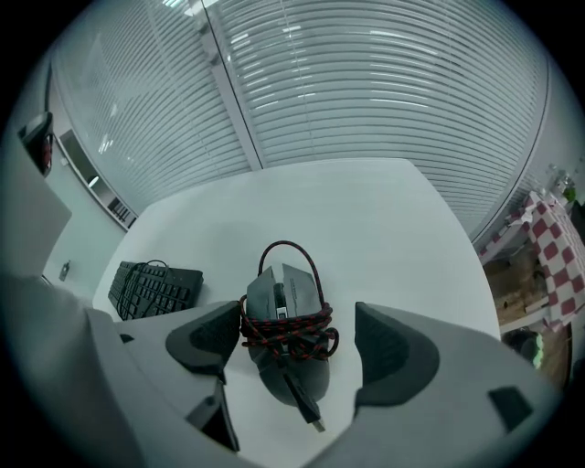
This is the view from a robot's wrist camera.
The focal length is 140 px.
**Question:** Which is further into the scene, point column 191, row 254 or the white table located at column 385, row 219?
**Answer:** Point column 191, row 254.

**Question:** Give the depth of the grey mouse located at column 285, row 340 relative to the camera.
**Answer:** Approx. 7.8 centimetres.

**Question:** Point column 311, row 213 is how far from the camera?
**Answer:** Approx. 21.6 centimetres.

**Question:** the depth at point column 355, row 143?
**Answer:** Approx. 29.6 centimetres.

